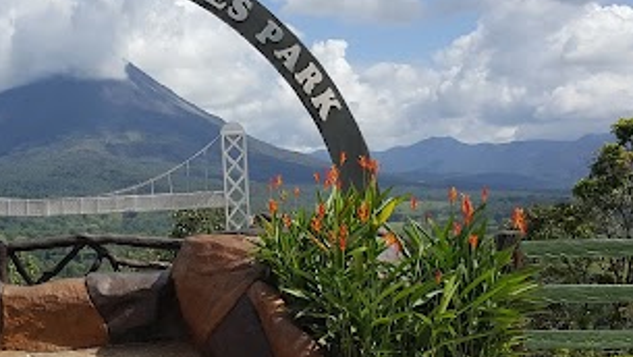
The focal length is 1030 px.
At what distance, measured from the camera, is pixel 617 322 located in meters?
21.8

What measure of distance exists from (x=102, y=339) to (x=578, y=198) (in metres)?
17.1

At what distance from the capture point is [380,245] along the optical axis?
7048mm

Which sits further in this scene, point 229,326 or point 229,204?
point 229,204

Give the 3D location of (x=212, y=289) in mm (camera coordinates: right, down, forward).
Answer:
(-763, 818, 7536)

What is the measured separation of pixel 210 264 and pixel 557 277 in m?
17.5

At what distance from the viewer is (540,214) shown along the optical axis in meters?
24.3

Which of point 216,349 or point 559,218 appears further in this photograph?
point 559,218

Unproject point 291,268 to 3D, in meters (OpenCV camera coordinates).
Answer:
(-0.17, 0.62, 7.08)

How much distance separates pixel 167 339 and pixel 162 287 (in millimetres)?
408

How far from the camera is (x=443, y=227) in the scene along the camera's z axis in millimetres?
7186

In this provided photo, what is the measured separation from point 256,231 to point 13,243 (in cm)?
237

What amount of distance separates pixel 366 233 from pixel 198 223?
26.1 meters

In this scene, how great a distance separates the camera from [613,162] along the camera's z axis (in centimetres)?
2239

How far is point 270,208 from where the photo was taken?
739 cm

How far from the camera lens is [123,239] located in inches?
373

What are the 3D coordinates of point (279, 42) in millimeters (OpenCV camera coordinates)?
(-410, -1482, 11209)

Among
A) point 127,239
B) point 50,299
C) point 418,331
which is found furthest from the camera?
point 127,239

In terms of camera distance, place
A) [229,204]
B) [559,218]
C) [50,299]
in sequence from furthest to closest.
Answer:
[559,218] → [229,204] → [50,299]

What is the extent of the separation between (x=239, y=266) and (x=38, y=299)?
167cm

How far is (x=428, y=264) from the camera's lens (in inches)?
275

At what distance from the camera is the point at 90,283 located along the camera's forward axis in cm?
796

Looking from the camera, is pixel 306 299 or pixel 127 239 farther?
pixel 127 239
